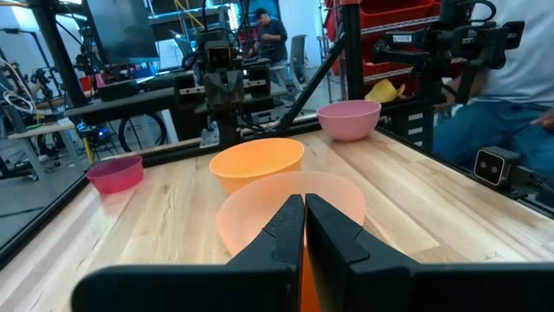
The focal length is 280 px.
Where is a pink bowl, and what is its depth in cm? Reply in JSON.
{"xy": [349, 118], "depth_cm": 61.2}
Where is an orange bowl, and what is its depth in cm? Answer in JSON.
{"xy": [258, 159], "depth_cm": 55.9}
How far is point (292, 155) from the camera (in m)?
0.513
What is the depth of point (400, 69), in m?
2.313
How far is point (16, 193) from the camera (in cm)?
308.2
